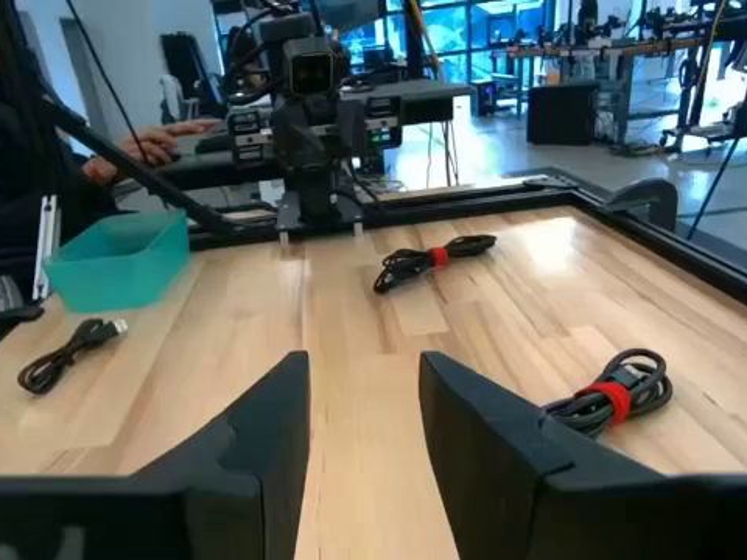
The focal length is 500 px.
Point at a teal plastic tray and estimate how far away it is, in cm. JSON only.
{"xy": [114, 269], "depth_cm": 55.5}
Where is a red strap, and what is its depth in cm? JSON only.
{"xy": [615, 391], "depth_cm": 31.2}
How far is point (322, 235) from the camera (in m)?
0.736
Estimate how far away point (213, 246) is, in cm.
74.5
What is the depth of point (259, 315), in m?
0.532
